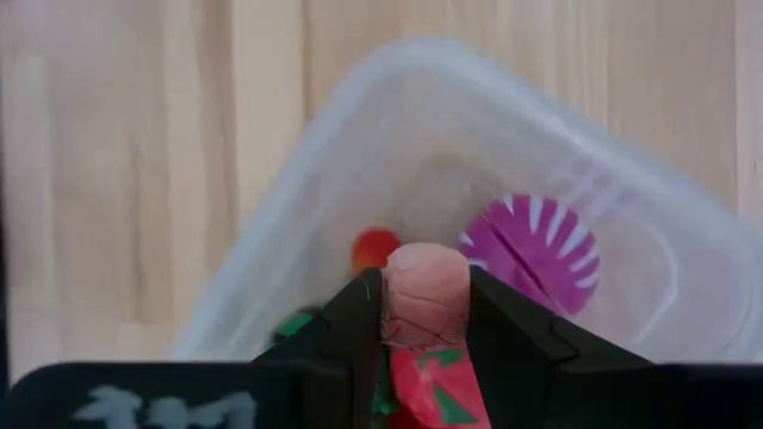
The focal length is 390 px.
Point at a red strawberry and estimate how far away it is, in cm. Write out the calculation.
Position in the image: (377, 242)
Edges: (355, 272), (387, 230)
Apparent size = √((387 - 355)² + (272 - 230)²) = 53 px
True size ≈ 2.3 cm
Depth = focal length · true size / apparent size = 390 · 2.3 / 53 = 16.9 cm
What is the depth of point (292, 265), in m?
0.192
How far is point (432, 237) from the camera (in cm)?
17.4
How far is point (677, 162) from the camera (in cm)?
14.9
